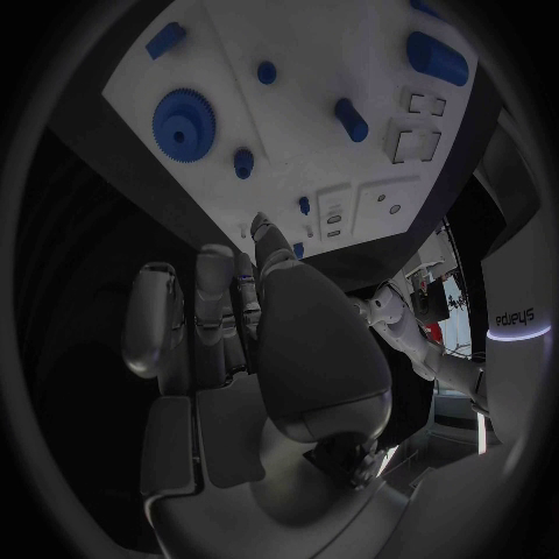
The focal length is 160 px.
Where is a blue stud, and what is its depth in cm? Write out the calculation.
Position in the image: (243, 160)
Edges: (243, 148), (243, 178)
Apparent size = 178 - 148 = 30 px
Physical size: about 2.9 cm
Distance = focal length * physical size / apparent size = 160 * 2.9 / 30 = 15.5 cm
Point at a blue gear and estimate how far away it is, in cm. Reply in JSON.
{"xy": [183, 122], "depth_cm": 9.3}
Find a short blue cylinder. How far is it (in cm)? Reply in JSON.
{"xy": [346, 113], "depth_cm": 9.4}
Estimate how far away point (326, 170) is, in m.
0.177
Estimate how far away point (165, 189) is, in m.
0.168
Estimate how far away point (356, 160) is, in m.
0.162
